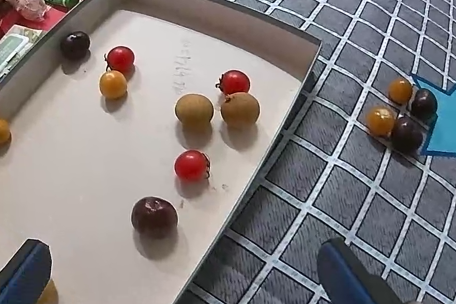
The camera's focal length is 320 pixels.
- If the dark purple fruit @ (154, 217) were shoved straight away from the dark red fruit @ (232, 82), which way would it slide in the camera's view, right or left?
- Left.
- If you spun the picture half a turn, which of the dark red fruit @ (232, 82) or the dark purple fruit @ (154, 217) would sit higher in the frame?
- The dark purple fruit.
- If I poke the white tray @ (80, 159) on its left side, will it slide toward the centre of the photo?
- Yes.
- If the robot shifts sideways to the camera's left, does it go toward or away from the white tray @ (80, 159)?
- Toward.
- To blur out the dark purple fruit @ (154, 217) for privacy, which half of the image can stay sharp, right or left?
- Right.
